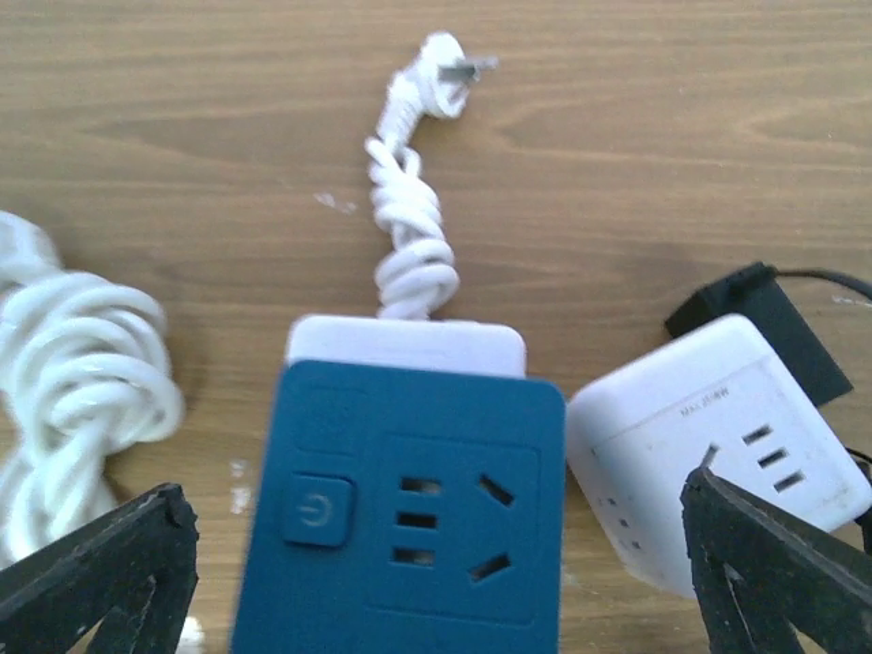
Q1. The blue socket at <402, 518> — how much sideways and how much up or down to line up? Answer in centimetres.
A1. Left: 0.7 cm, down: 0.5 cm

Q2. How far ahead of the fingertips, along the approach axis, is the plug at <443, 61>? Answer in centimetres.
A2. 17.7 cm

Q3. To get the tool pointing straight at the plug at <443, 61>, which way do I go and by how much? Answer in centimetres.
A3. Right: 0.2 cm, up: 7.4 cm

